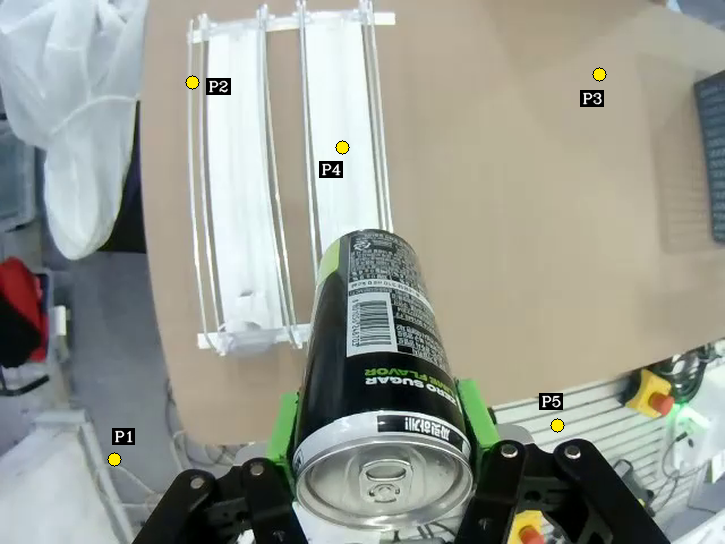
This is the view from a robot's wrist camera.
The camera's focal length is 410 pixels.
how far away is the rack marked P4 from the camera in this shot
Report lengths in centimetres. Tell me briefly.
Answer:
Looks like 42.6 cm.
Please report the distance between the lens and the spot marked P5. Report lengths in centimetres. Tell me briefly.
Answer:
The depth is 67.0 cm.
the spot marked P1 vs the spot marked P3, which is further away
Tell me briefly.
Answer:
Looks like the spot marked P1.
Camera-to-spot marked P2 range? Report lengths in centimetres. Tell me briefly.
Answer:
39.9 cm, roughly.
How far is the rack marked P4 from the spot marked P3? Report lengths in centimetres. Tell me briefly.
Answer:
Roughly 37.9 cm in a straight line.
